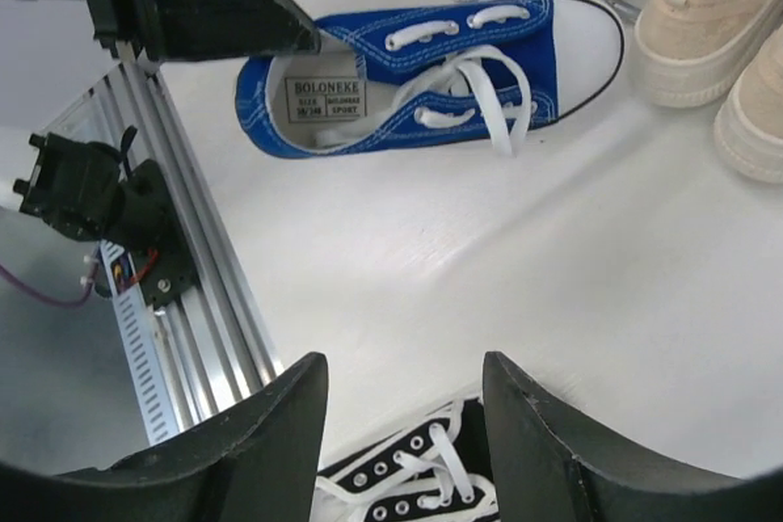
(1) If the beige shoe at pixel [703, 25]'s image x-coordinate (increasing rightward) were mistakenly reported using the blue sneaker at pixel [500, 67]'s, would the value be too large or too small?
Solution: too small
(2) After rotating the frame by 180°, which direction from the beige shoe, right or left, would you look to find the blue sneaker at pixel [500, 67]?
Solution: right
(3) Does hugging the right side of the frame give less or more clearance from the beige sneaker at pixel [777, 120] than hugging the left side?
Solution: less
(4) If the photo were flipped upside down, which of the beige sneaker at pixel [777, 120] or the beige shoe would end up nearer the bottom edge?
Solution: the beige shoe
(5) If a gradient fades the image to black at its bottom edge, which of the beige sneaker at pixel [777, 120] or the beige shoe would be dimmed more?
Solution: the beige sneaker
